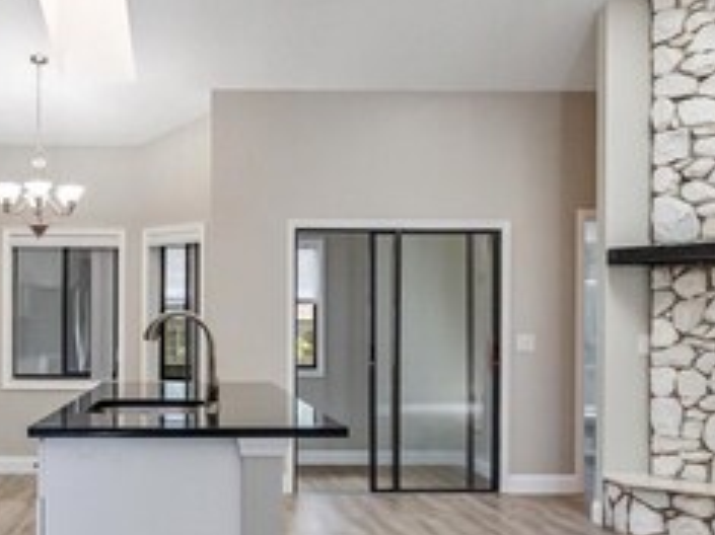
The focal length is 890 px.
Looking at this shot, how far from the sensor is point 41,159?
684 cm

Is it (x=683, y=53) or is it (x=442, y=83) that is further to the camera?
(x=442, y=83)

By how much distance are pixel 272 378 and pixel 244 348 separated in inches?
12.2

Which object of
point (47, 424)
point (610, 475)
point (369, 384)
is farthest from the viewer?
point (369, 384)

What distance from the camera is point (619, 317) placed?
5867mm

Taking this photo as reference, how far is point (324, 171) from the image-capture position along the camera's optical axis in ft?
22.5

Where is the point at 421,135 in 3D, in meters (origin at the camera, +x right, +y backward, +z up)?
(0.42, -7.00, 0.98)

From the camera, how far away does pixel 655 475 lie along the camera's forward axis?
570 cm

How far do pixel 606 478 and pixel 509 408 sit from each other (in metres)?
1.27

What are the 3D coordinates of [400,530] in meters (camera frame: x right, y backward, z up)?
(0.23, -5.49, -1.63)

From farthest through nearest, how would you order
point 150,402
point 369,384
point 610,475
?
point 369,384
point 610,475
point 150,402

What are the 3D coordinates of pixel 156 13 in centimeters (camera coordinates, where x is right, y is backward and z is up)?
(-129, -556, 159)

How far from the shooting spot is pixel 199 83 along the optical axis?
6.63 meters

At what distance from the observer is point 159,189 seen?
7.70 meters

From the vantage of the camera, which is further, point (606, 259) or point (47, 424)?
point (606, 259)

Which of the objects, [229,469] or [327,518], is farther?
[327,518]

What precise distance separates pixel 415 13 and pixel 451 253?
1889mm

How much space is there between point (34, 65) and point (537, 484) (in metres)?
4.82

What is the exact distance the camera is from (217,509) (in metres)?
2.65

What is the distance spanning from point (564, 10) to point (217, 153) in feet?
8.28

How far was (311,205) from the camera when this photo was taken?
22.3 feet

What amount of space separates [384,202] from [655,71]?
1.98 m

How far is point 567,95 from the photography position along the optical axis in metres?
7.22
